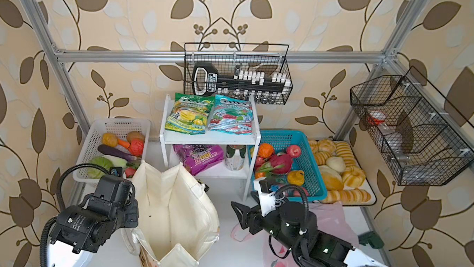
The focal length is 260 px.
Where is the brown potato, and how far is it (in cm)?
(109, 139), 114.0 cm
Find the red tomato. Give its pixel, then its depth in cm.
(136, 147), 109.1 cm
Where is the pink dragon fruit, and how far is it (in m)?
(281, 164), 1.028 m
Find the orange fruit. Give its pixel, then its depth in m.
(266, 149), 1.048 m
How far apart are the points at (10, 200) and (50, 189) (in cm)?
20.2
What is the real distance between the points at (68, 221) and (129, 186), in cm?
13.2
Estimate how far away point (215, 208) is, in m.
0.720
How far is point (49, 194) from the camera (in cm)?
94.3
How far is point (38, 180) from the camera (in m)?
0.867
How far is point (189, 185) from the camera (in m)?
0.759
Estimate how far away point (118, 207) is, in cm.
52.8
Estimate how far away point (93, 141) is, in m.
1.118
